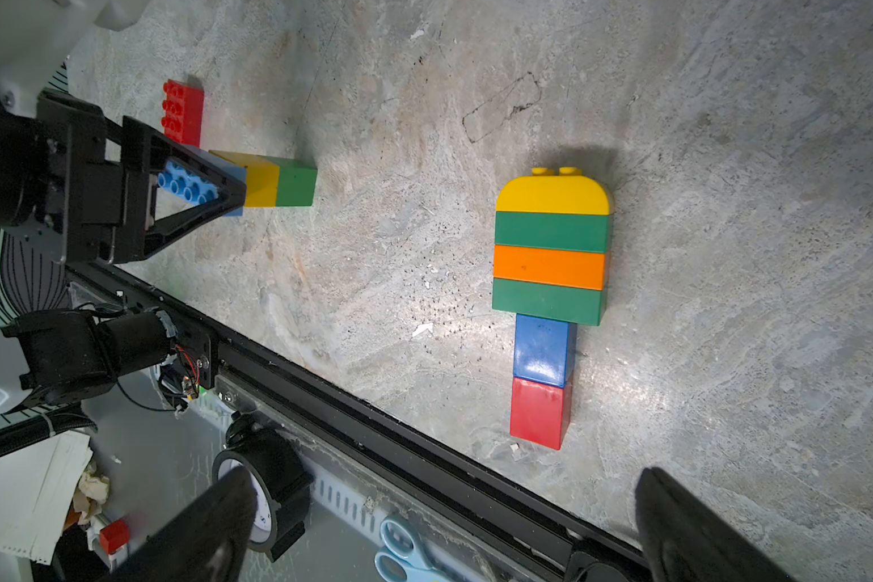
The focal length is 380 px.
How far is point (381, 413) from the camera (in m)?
0.343
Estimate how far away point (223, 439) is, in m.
0.472
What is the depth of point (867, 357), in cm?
18.5
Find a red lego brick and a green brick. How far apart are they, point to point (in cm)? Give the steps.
Red lego brick: at (541, 401), depth ≈ 23.5 cm
Green brick: at (572, 304), depth ≈ 21.8 cm
Gap across the image ≈ 5.8 cm
Depth gap = 23.5 - 21.8 = 1.7 cm
Straight-line distance = √(gap across the image² + depth gap²) = √(5.8² + 1.7²) = 6.0 cm
